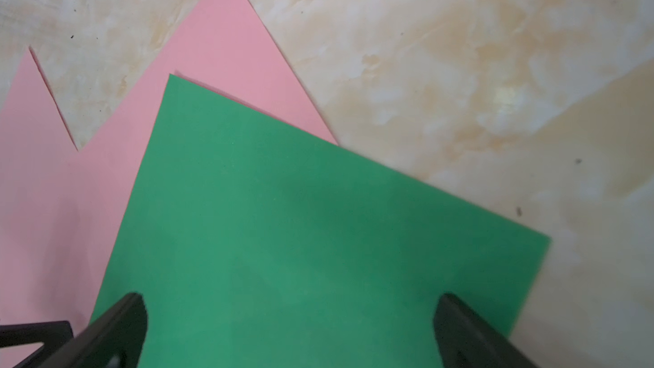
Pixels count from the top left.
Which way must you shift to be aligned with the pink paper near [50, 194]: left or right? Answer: Left.
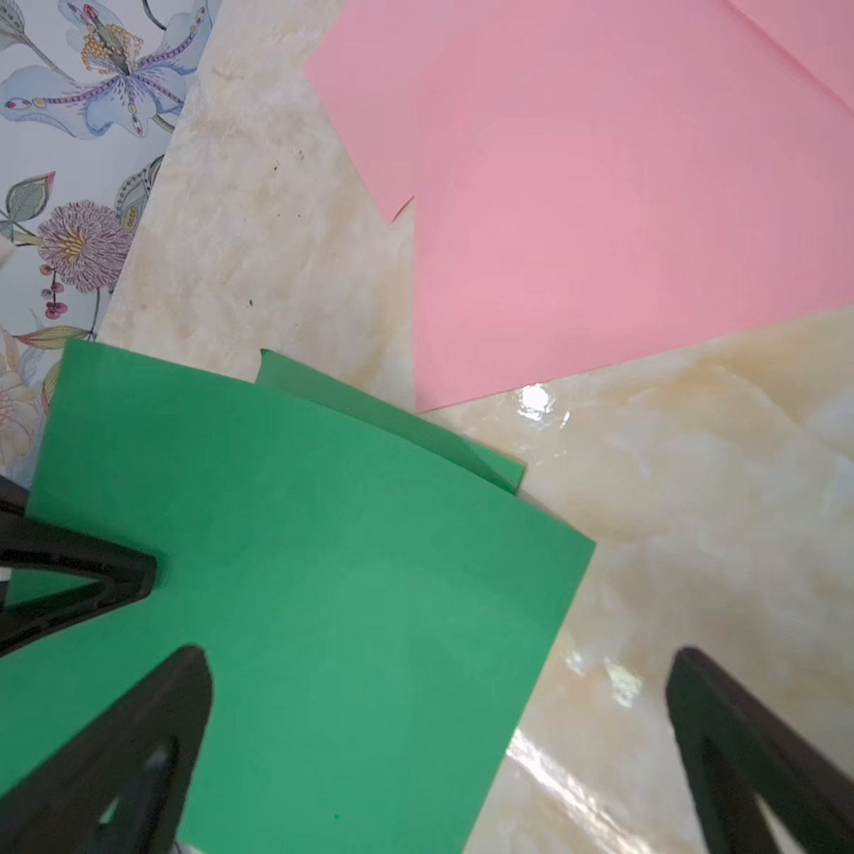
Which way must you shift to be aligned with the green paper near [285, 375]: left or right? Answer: Left.
